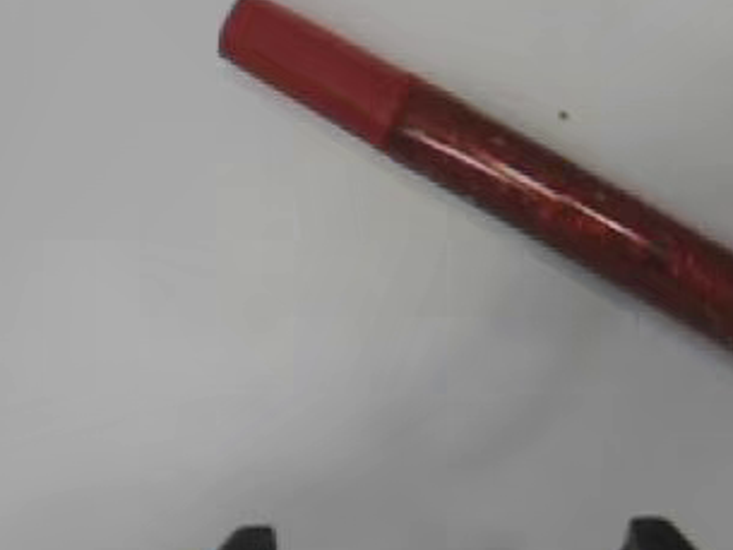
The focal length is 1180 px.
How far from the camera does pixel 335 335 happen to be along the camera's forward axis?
0.207m

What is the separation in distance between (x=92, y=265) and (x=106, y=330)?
0.46 inches

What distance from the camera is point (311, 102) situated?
200 millimetres

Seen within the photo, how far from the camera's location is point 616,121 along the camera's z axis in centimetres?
19.8

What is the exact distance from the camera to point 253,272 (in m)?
0.209

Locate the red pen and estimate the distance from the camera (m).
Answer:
(580,222), 0.187 m

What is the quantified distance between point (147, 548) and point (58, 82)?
0.275ft

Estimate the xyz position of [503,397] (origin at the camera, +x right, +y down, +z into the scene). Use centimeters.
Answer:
(2.4, 2.1, 20.2)

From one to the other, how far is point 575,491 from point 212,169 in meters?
0.084

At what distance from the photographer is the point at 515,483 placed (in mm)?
202

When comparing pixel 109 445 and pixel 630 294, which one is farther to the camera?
pixel 109 445

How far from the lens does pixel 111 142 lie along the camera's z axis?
212mm

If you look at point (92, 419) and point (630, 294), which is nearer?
point (630, 294)

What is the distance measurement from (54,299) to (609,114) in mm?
103

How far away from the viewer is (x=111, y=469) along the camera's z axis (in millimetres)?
213

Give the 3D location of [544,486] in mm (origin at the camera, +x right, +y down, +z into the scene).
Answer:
(31, 37, 201)

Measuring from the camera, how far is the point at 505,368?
0.202m
